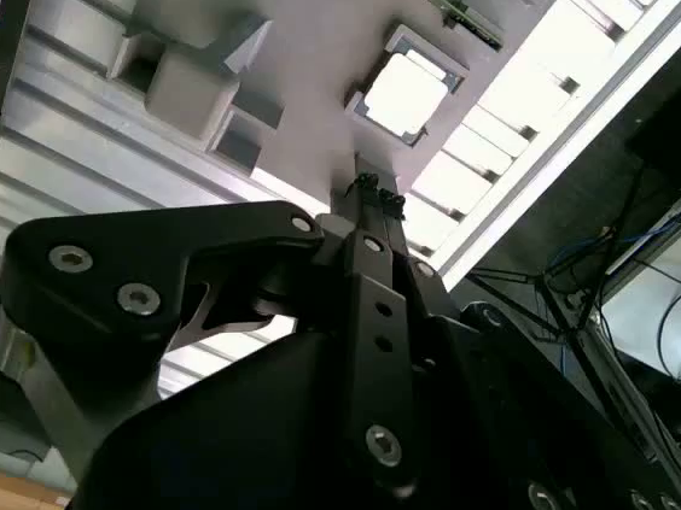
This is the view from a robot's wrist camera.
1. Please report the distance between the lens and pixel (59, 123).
336 mm
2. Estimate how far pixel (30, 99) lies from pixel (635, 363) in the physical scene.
1726 mm
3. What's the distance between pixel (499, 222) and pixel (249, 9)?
239 mm
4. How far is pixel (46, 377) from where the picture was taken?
69 mm
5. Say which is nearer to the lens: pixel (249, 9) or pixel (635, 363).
pixel (249, 9)
